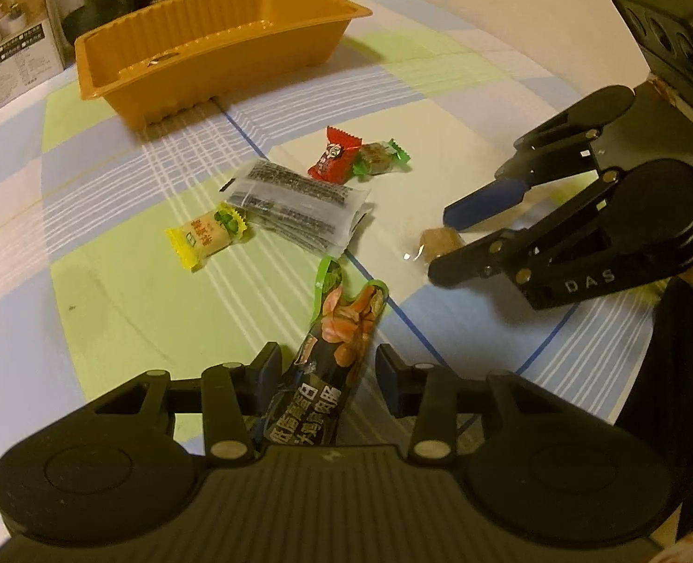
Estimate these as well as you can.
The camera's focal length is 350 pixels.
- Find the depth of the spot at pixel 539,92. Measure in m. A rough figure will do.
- The camera is 0.35 m from the spot at pixel 539,92.
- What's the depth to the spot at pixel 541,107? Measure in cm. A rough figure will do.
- About 33 cm from the camera.
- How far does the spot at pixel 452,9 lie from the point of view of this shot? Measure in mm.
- It's roughly 456 mm from the lens.
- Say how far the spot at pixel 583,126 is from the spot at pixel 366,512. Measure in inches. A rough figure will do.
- approx 8 in
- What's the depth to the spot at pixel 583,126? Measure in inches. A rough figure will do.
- Depth: 6 in.
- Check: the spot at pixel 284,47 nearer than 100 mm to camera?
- No
